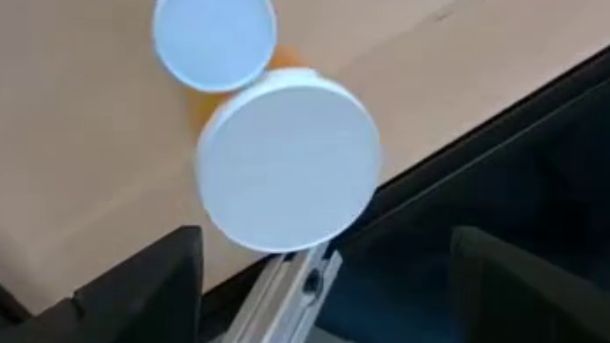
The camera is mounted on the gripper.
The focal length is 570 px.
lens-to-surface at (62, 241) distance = 21.2cm.
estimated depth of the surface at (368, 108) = 22.2cm.
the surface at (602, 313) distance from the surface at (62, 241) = 19.0cm.
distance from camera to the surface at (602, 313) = 7.2cm.
